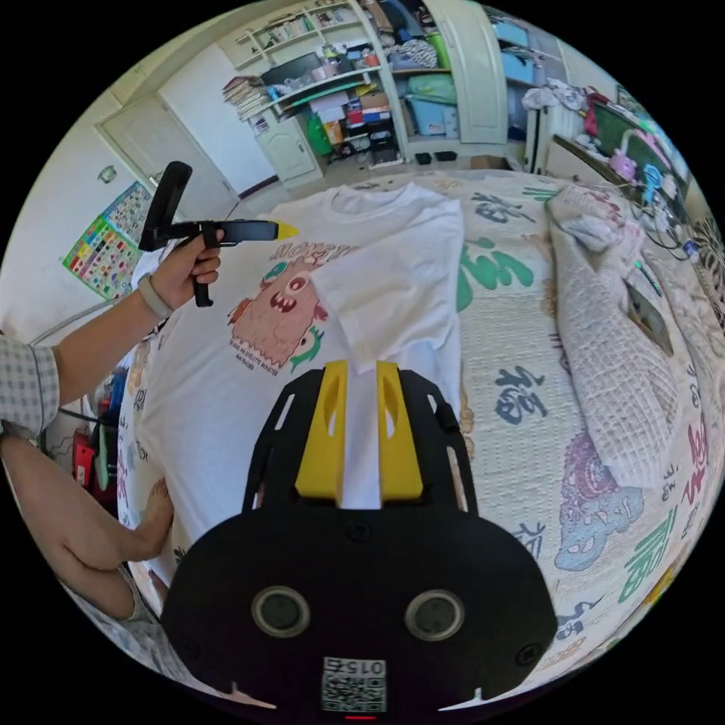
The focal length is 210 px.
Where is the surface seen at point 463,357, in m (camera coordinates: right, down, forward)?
(0.107, -0.010, 0.205)

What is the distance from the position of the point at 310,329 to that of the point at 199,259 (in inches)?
6.93

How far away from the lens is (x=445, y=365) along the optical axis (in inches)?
8.07

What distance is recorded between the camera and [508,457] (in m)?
0.160

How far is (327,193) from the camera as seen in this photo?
0.408 meters

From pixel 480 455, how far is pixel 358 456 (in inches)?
4.56

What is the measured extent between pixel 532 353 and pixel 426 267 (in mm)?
161

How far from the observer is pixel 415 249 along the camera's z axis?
0.857ft

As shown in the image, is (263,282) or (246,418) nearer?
(246,418)

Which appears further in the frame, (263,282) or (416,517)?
(263,282)

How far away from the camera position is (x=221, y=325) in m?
0.327

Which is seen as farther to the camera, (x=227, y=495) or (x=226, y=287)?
(x=226, y=287)

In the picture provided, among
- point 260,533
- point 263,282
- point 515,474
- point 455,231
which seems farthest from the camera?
point 263,282

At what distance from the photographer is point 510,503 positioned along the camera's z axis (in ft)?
0.471

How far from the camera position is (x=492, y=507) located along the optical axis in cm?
14.8

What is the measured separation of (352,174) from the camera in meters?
1.329

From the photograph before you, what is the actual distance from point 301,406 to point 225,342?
0.988 ft

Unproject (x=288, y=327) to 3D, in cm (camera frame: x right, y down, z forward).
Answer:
(-9.8, -5.4, 27.7)

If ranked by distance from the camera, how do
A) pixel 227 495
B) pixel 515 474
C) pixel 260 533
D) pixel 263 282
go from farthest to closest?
pixel 263 282
pixel 227 495
pixel 515 474
pixel 260 533

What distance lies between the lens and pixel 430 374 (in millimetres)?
204

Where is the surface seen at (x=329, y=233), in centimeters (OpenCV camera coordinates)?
(-5.5, -23.9, 33.8)

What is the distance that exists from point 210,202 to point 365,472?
288.9 centimetres

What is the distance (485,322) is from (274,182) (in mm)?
2990
